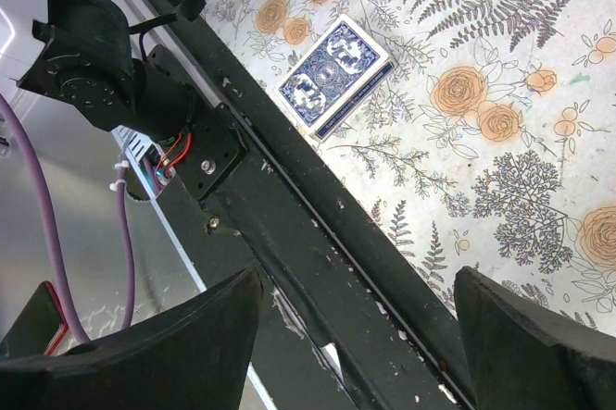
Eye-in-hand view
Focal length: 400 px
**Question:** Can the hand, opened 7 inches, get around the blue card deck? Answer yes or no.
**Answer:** yes

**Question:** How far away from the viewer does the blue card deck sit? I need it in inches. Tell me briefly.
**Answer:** From the lens, the blue card deck is about 12.8 inches away.

